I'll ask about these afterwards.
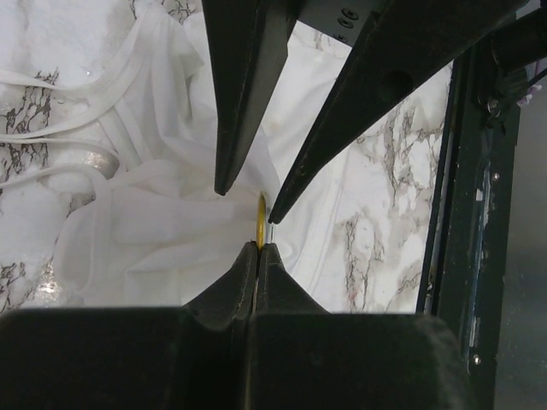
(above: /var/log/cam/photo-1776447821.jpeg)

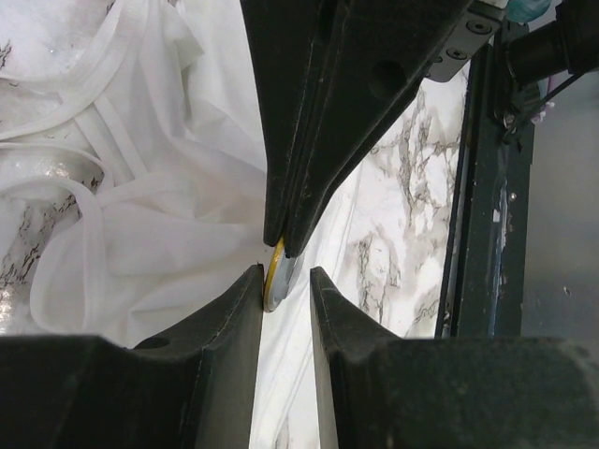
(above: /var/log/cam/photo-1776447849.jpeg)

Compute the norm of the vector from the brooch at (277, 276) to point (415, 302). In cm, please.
24.5 centimetres.
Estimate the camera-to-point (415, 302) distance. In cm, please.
34.4 centimetres.
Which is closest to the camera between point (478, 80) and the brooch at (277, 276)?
The brooch at (277, 276).
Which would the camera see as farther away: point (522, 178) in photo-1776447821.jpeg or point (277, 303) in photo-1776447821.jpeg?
Point (522, 178) in photo-1776447821.jpeg.
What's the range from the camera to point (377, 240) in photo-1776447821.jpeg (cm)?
34.1 centimetres.
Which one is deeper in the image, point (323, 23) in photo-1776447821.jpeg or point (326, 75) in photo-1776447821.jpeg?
Point (326, 75) in photo-1776447821.jpeg.
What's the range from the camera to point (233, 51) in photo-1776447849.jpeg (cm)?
25.4 centimetres.
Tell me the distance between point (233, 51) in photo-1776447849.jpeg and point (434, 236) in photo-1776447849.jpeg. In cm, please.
25.4 centimetres.
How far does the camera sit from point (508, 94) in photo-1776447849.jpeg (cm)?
47.3 centimetres.
